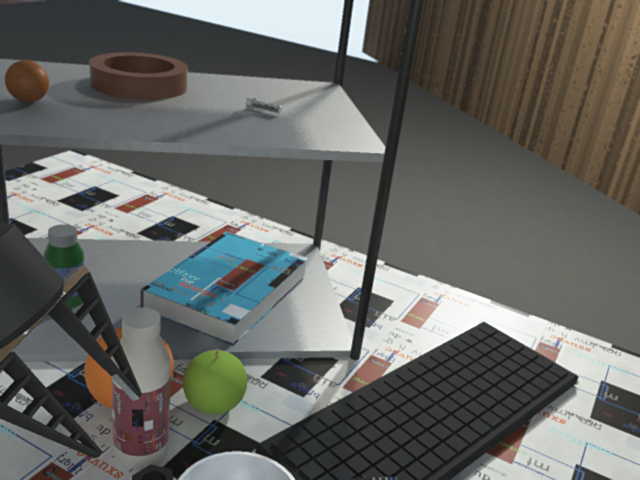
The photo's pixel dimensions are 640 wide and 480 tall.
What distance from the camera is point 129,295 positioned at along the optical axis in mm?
811

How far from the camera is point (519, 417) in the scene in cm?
69.2

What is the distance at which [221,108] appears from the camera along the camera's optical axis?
72.6cm

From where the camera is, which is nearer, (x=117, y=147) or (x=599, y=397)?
(x=117, y=147)

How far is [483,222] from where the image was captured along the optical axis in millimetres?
2686

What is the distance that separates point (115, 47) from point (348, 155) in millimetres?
4238

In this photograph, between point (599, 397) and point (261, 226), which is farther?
point (261, 226)

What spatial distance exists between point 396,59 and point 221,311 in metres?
4.31

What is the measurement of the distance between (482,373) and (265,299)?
0.845 ft

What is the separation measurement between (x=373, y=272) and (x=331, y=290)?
168 mm

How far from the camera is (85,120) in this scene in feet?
2.11

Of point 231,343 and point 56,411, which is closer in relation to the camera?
point 56,411

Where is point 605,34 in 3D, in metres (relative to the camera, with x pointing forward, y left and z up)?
(3.057, -1.273, 0.917)

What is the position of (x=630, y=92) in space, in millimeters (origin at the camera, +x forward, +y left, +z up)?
(2952, -1338, 635)

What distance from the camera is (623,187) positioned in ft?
9.92

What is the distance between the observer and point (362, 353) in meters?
0.78

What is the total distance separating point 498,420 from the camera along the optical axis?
67.9 centimetres
